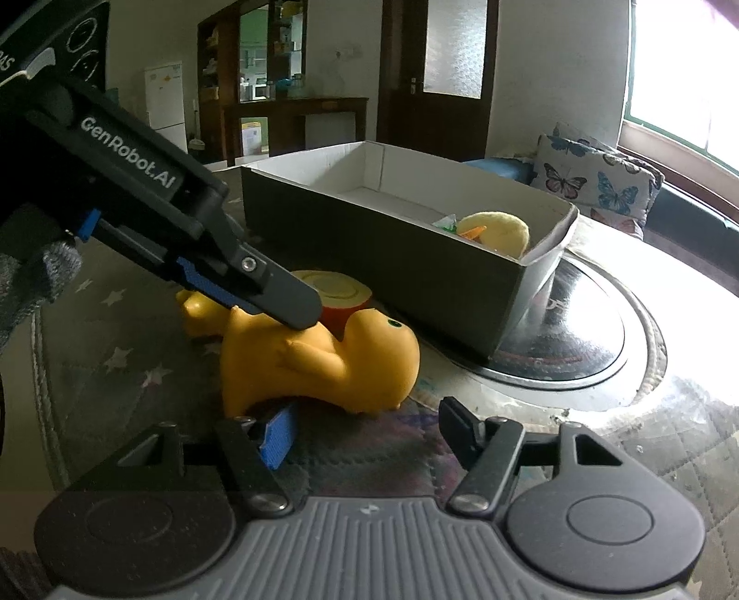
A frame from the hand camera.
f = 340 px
Give me the depth of the spot at [507, 81]. Measure in m.
The depth is 1.504 metres.

How much distance lies between the spot at [507, 81] and the spot at [277, 60], point to point? Measure in m.
About 2.459 metres, straight-line.

Taking depth into account, what's the distance between the spot at [586, 378] and the spot at [605, 276]? Measure in m.
The distance is about 0.185 metres.

Report the depth value at the spot at [196, 415]. Measure in m.
The camera is 0.163 metres from the spot at [196, 415].

Depth to the spot at [349, 224], please. Measure in m.
Estimated at 0.234 metres.

For this image, is the camera closer to the spot at [586, 378] or not, when compared with the spot at [301, 438]? (yes/no)
No

